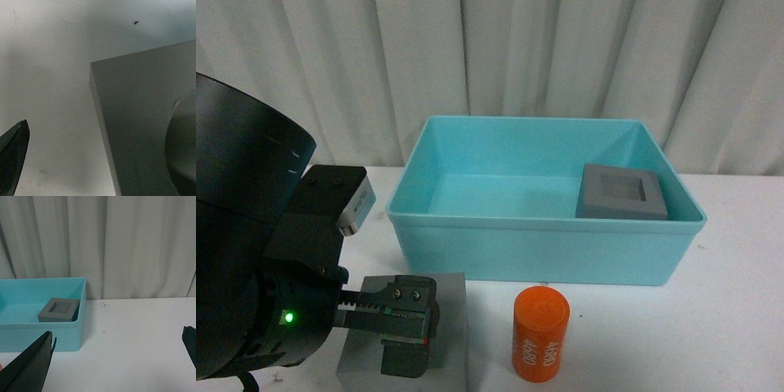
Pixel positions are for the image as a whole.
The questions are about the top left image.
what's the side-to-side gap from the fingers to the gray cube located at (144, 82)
Right by 0.010 m
